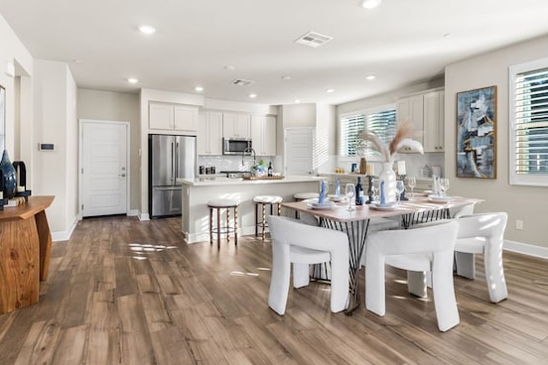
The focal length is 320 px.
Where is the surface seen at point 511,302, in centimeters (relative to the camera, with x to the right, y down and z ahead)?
(196, 99, 260)

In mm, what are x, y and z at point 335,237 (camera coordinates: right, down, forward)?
(447, 399, 2320)

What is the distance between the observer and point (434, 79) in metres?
5.49

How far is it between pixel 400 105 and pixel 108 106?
5.86 meters

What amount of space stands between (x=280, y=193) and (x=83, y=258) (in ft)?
9.58

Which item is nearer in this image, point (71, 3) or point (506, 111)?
point (71, 3)

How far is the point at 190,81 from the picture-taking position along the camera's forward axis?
19.1 ft

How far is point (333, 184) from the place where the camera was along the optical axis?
7286 millimetres

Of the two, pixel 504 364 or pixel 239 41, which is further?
pixel 239 41

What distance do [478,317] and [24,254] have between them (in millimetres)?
3536

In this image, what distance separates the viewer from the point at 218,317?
96.2 inches

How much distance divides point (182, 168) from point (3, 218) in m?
4.46

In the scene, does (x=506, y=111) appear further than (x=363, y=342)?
Yes

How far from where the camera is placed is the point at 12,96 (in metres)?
3.57

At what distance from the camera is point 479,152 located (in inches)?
168

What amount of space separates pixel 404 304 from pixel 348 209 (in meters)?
0.89

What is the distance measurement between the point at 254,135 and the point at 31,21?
5.11 meters

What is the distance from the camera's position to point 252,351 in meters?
2.00

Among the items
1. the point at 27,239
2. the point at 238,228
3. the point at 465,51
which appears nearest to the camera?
the point at 27,239

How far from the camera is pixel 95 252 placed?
4246 mm

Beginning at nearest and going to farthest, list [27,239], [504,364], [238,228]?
[504,364]
[27,239]
[238,228]

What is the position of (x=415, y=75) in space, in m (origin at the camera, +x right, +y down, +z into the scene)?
(2.38, -1.80, 5.22)

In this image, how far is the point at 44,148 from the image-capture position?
184 inches
